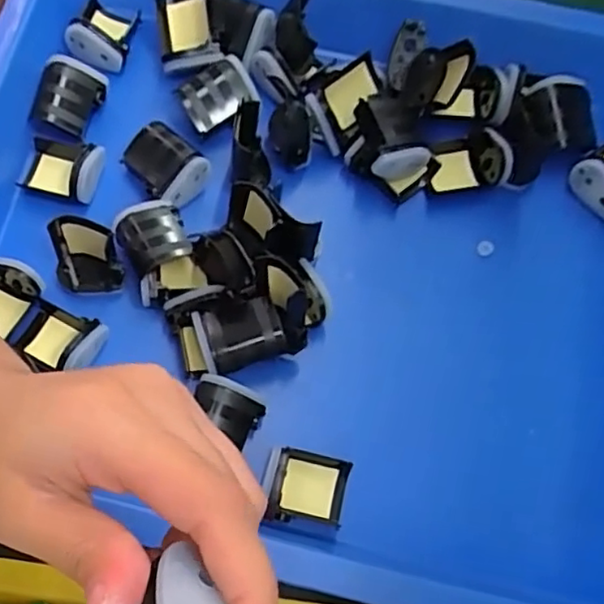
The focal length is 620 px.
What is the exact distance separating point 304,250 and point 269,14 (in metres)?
0.150

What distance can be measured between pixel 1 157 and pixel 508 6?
0.968 ft

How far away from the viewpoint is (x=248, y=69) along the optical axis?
39.9cm

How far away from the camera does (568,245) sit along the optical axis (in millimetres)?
399

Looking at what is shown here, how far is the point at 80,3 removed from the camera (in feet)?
1.335

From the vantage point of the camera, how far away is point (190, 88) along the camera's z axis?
14.74 inches

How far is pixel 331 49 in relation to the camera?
0.422 meters

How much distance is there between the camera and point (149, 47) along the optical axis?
413mm

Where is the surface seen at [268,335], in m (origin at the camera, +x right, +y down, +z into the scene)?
(-0.019, 0.019, 0.307)

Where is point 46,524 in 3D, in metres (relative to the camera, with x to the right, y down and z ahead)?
(-0.062, 0.054, 0.135)

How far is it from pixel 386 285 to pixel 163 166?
0.144 metres

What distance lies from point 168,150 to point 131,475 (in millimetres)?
261

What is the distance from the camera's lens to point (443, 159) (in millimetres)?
400

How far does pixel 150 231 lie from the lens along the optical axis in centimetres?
32.5

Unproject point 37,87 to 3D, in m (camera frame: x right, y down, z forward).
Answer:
(-0.153, -0.118, 0.363)

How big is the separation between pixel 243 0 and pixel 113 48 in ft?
0.265

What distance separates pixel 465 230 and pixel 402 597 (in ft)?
0.699

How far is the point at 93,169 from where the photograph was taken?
355 mm
